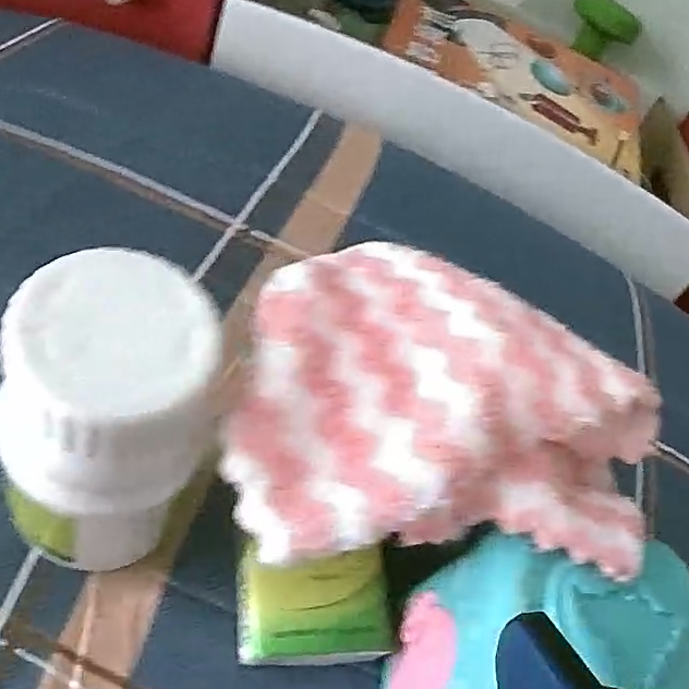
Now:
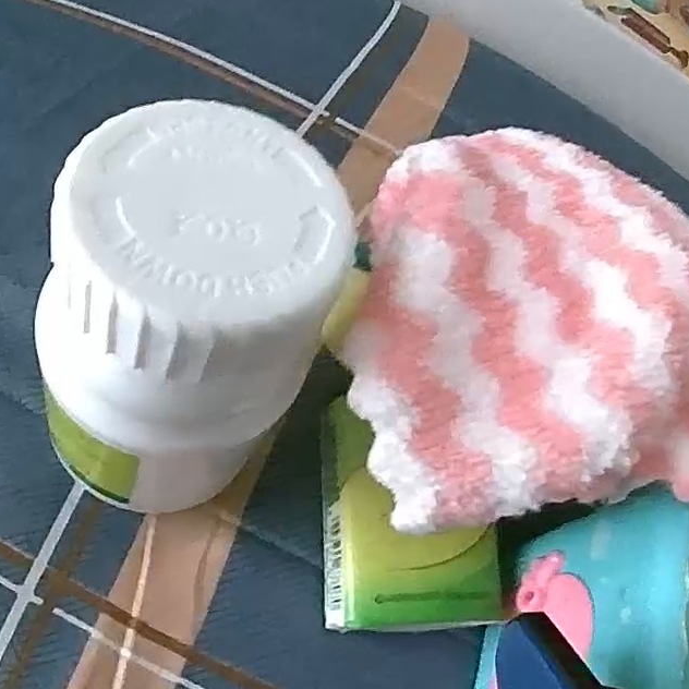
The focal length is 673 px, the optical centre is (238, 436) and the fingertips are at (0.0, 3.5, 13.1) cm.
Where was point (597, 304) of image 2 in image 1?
[420, 382]
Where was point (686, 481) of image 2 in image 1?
[511, 517]
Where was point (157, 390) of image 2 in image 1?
[82, 467]
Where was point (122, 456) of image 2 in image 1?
[61, 520]
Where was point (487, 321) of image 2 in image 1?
[328, 403]
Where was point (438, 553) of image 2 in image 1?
[329, 595]
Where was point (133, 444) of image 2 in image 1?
[68, 509]
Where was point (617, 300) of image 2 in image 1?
[437, 377]
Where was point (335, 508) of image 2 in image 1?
[243, 563]
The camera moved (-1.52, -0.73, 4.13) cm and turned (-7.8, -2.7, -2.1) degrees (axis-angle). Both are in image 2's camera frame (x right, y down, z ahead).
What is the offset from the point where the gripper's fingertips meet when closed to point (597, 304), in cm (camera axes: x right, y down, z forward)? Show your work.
Same point in image 1: (420, 382)
Lens distortion: too large to triangulate
Depth: about 11.1 cm
Right of the camera: about 6.7 cm
Down from the camera: about -2.5 cm
Offset = (right, down, depth) - fingertips = (6.7, -2.5, 11.1) - (0.0, 3.5, 13.1) = (6.7, -6.0, -2.0) cm
Between the fingers? no
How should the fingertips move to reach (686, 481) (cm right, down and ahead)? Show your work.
Same point in image 1: (511, 517)
Lens distortion: too large to triangulate
Depth: about 11.3 cm
Right of the camera: about 9.0 cm
Down from the camera: about 0.9 cm
Offset = (right, down, depth) - fingertips = (9.0, 0.9, 11.3) - (0.0, 3.5, 13.1) = (9.0, -2.6, -1.8) cm
Between the fingers? no
